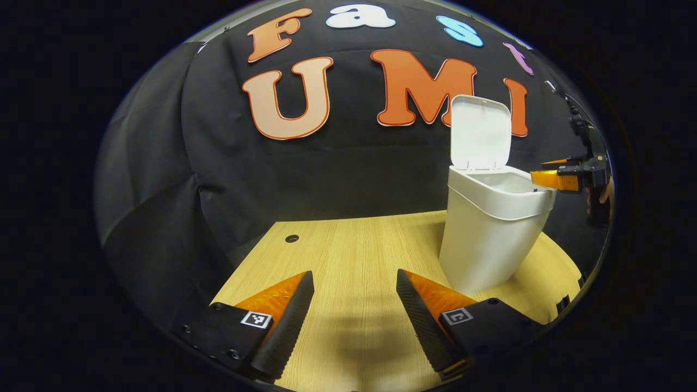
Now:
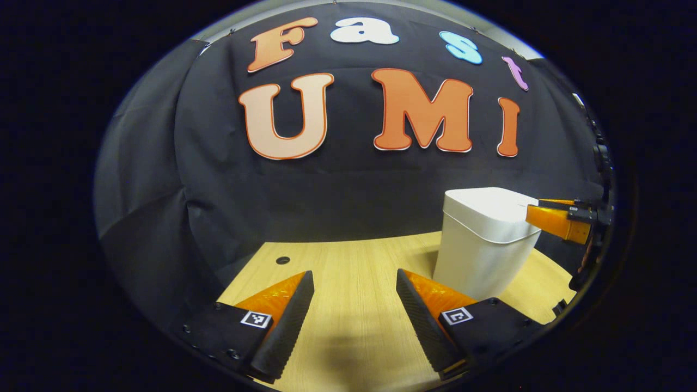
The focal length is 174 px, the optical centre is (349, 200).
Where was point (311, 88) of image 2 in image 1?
[312, 71]
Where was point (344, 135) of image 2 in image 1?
[347, 113]
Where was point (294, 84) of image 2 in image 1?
[294, 69]
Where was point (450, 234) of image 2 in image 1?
[455, 211]
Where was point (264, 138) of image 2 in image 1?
[269, 120]
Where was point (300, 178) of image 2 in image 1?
[306, 157]
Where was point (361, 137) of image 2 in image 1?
[364, 114]
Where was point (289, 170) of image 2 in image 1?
[296, 149]
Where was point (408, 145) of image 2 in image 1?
[412, 120]
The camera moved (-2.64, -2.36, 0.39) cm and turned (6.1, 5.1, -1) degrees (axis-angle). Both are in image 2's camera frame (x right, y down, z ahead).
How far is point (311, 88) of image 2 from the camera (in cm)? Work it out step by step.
Match in image 1: (312, 71)
Lens distortion: too large to triangulate
Depth by eye ≈ 37.8 cm
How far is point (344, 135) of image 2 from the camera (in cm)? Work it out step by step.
Match in image 1: (347, 113)
Lens distortion: too large to triangulate
Depth by eye ≈ 45.0 cm
